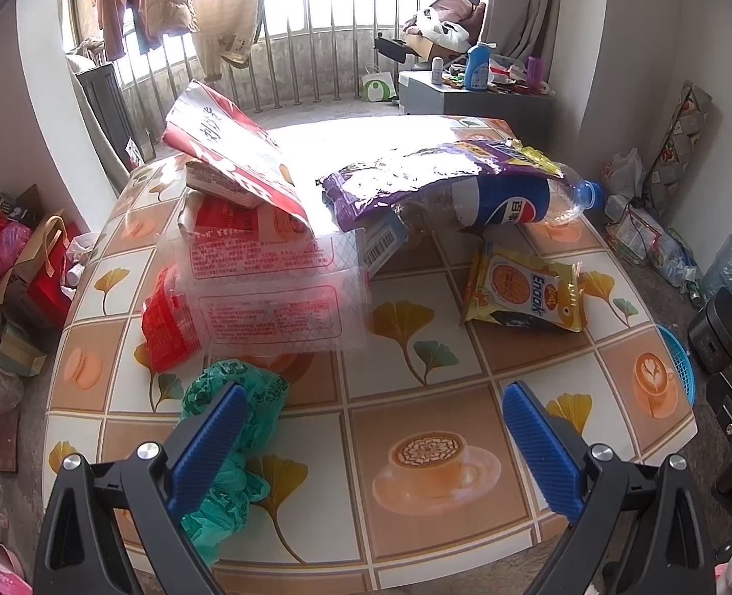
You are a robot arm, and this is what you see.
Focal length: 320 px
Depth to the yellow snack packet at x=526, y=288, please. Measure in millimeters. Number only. 209
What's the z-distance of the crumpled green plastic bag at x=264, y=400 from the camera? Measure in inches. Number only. 6
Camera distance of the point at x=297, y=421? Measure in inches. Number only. 7
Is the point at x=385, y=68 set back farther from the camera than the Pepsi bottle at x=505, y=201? yep
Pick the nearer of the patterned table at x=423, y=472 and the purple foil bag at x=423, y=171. patterned table
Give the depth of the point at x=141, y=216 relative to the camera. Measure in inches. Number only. 13
